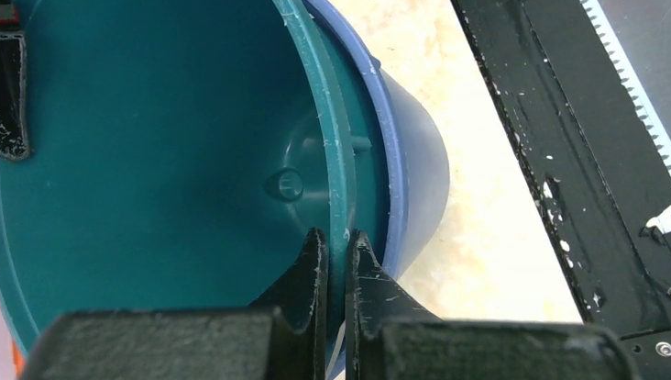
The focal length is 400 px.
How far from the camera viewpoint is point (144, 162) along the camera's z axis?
0.911 feet

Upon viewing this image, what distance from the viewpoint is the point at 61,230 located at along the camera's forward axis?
25.2 centimetres

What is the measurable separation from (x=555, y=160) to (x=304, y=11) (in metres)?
0.380

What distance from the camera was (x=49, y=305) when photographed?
0.236 metres

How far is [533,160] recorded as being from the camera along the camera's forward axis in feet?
1.414

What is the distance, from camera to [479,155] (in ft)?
1.491

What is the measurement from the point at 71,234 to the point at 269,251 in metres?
0.130

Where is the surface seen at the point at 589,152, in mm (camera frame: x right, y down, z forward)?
(267, -39, 411)

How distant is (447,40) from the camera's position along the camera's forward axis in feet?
1.592

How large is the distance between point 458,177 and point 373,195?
333 mm

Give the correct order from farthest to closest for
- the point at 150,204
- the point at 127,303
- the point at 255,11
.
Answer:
the point at 150,204 → the point at 127,303 → the point at 255,11

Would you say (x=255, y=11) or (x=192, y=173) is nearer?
(x=255, y=11)

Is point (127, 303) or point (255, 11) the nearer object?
point (255, 11)

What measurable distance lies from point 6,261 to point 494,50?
490 millimetres

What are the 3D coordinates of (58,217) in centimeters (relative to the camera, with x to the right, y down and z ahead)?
(-17.8, 1.7, 25.3)

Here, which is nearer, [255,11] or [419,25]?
[255,11]

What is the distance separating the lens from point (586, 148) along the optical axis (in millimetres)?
412

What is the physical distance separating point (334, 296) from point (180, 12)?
0.211 m

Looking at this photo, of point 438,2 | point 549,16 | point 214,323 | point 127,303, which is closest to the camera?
point 214,323

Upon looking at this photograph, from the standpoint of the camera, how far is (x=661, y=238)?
1.234 feet

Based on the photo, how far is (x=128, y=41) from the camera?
0.786 ft

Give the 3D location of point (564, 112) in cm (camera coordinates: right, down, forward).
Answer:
(24.8, -8.4, 42.4)

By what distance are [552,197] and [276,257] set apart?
1.000 feet
